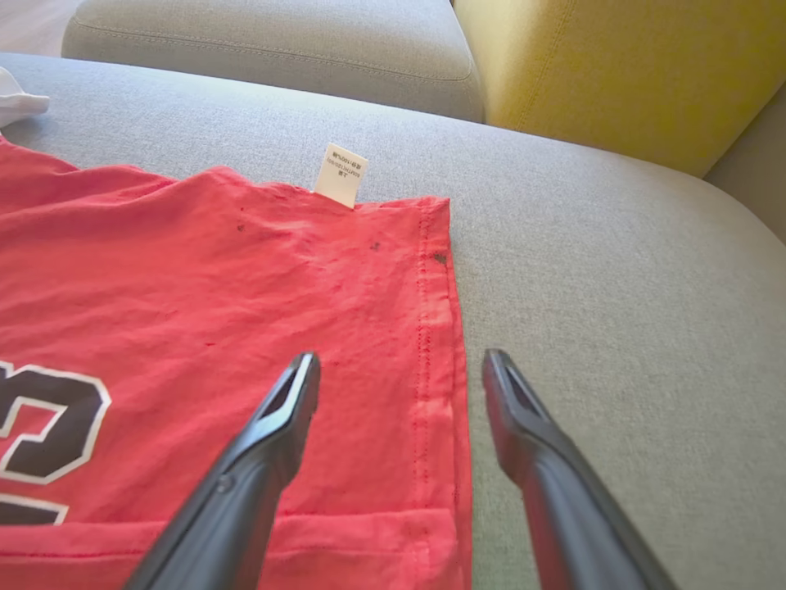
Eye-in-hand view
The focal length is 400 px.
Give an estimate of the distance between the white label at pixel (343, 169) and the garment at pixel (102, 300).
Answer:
14.4 centimetres
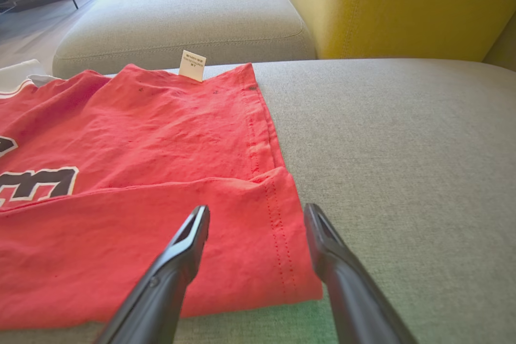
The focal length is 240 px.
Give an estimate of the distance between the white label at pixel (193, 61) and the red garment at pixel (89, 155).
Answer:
15.2 centimetres
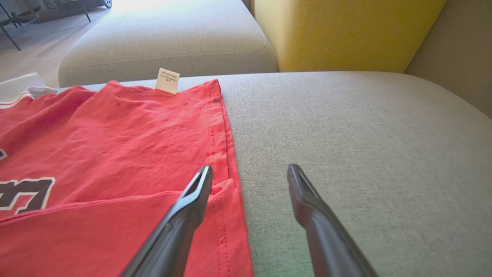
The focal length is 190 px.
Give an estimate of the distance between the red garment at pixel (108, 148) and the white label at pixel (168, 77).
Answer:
12.4 centimetres
